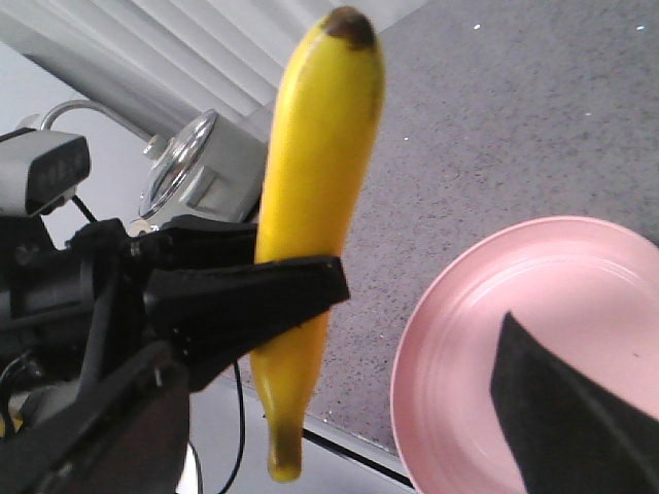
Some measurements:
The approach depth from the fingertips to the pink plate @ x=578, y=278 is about twenty centimetres.
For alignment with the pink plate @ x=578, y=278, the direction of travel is right.
